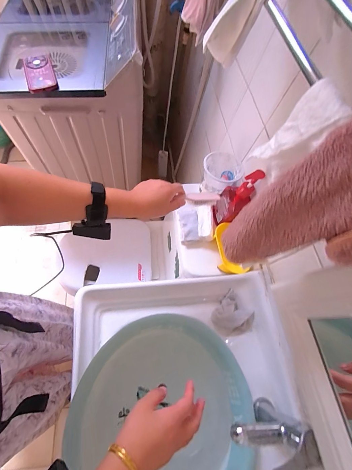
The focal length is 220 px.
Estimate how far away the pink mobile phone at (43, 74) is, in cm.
67.4
